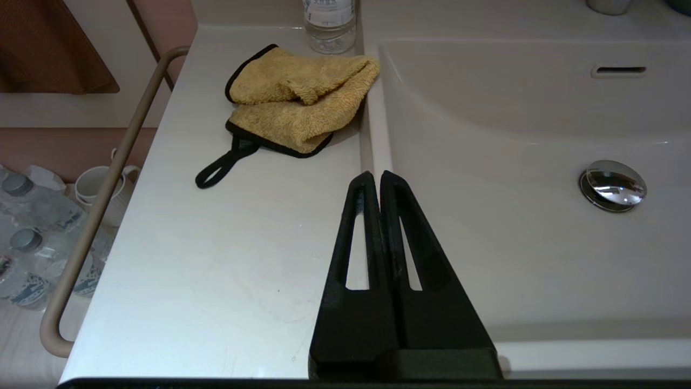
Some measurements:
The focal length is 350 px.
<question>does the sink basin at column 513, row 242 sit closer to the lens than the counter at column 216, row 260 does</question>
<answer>Nope</answer>
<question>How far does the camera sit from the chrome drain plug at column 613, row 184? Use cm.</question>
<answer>Approximately 40 cm</answer>
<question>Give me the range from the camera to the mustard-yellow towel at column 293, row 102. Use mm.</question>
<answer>Approximately 339 mm</answer>
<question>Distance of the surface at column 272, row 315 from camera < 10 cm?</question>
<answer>Nope</answer>
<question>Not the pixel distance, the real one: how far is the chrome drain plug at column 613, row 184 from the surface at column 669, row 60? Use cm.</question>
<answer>Approximately 16 cm</answer>
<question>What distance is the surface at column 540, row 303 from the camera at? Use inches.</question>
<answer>Approximately 13 in</answer>
